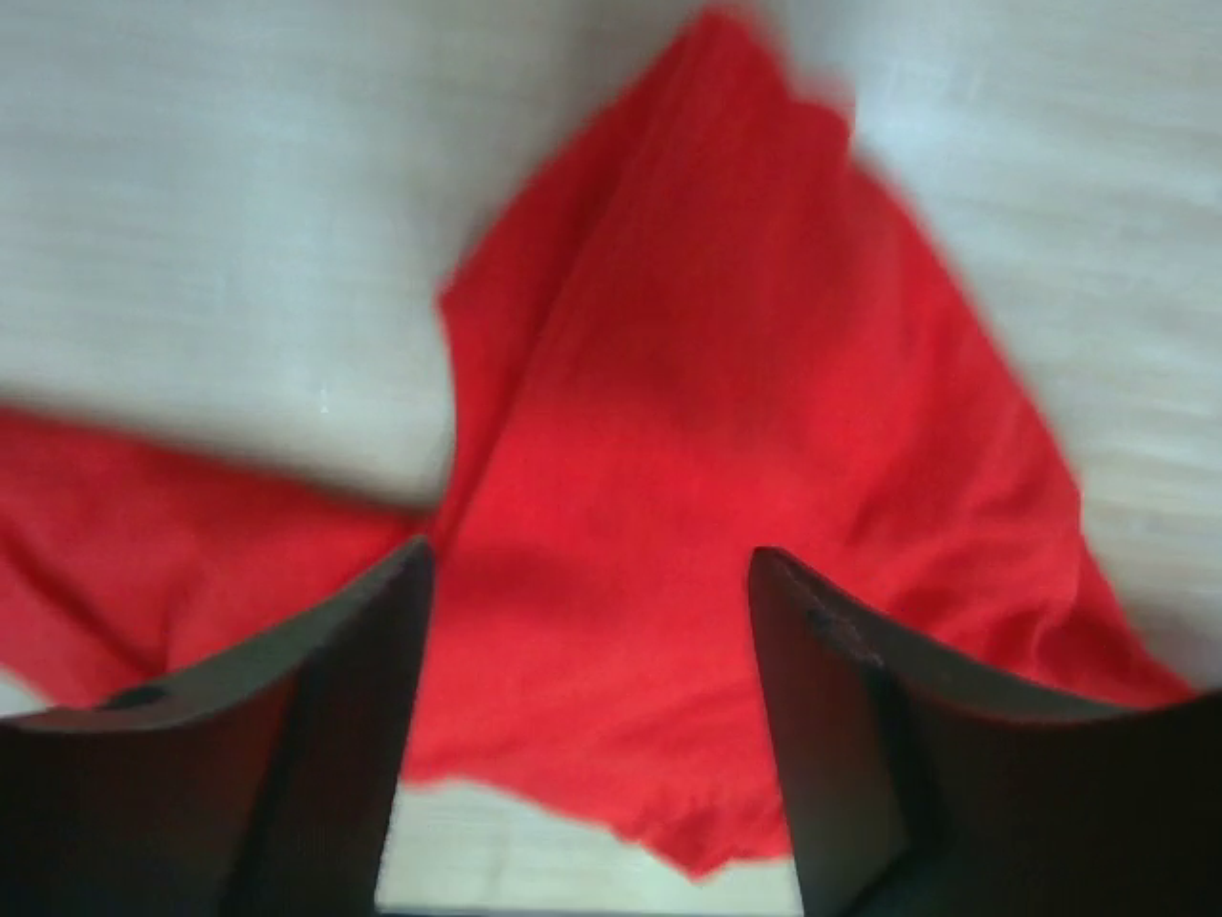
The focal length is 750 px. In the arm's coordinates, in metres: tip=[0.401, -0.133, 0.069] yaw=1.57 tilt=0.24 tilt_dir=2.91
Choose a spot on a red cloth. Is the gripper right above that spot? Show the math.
Red cloth: pixel (718, 354)
Going straight down, the gripper lands at: (586, 413)
Error right in the picture ≈ 0.032 m
Error up in the picture ≈ 0.016 m
Picture right, in the arm's axes = (cos(yaw), sin(yaw)) = (cos(1.57), sin(1.57)) = (0.001, 1.000)
Picture up, in the arm's axes = (-sin(yaw), cos(yaw)) = (-1.000, 0.001)
Move = error right * picture right + error up * picture up = 0.032 * (0.001, 1.000) + 0.016 * (-1.000, 0.001) = (-0.016, 0.032) m
Goal = tip + move = (0.401, -0.133) + (-0.016, 0.032) = (0.385, -0.101) m
Distance to move = sqrt((-0.016)^2 + 0.032^2) = 0.036 m
Lined up (within 0.02 m)? 0.036 >= 0.02, so no
